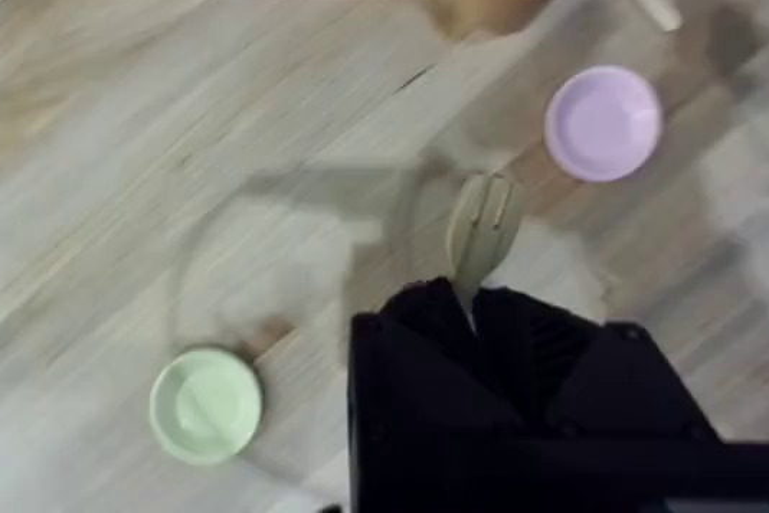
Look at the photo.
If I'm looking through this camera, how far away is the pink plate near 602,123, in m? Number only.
0.374
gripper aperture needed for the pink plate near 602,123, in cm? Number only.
8.2
